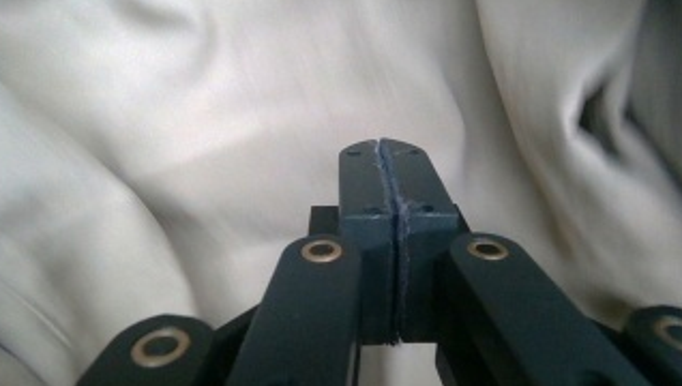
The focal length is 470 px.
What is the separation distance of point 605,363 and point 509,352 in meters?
0.011

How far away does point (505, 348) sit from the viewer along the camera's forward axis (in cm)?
5.9

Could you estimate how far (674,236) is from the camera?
5.90 inches

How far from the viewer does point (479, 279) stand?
7.2 centimetres

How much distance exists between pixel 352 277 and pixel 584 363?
0.034 meters

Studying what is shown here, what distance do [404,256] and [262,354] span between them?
3.9cm

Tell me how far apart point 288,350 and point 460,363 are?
0.037 m

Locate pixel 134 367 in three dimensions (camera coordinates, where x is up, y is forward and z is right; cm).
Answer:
(-2.2, 5.8, -2.6)

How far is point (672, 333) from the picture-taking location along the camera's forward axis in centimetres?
6.1

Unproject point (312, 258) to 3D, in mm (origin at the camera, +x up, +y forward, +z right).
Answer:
(-11, 79, -5)

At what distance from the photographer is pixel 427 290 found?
0.091 metres

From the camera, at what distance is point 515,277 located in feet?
0.237

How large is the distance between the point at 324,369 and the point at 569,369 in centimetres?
2.9

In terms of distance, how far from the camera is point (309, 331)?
0.062m

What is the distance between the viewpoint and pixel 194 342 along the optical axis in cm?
6.3

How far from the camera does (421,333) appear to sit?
9.3cm

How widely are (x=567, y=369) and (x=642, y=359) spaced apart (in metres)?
0.014

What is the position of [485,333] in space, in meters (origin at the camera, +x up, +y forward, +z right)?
(-0.020, 0.065, 0.021)
